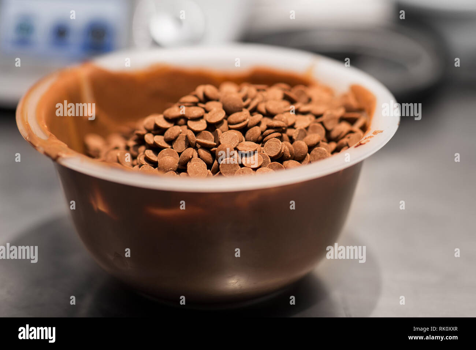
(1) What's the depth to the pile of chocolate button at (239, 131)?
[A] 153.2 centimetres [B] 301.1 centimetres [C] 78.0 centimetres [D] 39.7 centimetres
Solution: [D] 39.7 centimetres
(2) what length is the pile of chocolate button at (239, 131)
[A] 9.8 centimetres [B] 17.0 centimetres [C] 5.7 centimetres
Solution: [B] 17.0 centimetres
